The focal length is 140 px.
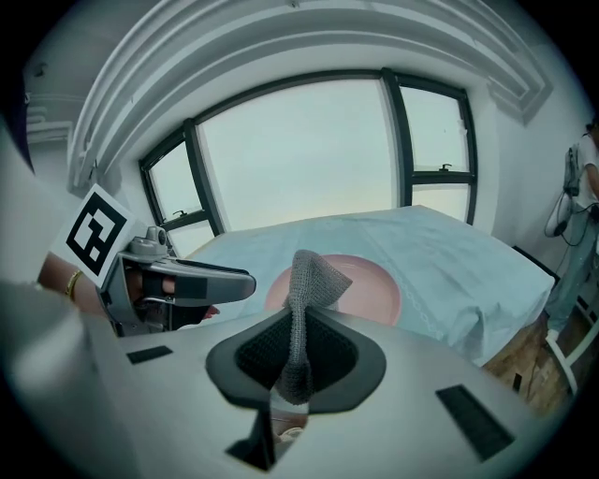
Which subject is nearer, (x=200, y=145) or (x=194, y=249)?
(x=200, y=145)

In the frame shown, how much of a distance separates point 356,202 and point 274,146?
2.694 feet

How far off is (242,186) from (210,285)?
4.075 ft

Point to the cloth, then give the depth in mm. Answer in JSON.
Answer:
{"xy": [305, 282], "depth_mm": 106}

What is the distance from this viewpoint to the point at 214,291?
11.7 centimetres

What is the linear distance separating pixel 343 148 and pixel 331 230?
790 millimetres

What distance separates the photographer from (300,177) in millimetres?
1100

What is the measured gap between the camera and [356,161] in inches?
39.59

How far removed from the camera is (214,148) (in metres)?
1.043

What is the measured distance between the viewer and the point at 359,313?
0.217 meters

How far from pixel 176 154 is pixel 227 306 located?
1.649 meters

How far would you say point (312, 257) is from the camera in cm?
11.5

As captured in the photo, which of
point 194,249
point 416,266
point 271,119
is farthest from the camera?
point 194,249

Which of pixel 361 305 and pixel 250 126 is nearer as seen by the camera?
pixel 361 305

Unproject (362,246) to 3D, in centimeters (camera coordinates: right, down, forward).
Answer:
(20.8, 2.8, 43.3)

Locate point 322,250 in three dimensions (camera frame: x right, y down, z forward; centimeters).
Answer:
(8.0, 4.1, 46.7)

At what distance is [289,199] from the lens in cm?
118.3

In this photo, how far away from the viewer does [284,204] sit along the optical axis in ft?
3.948
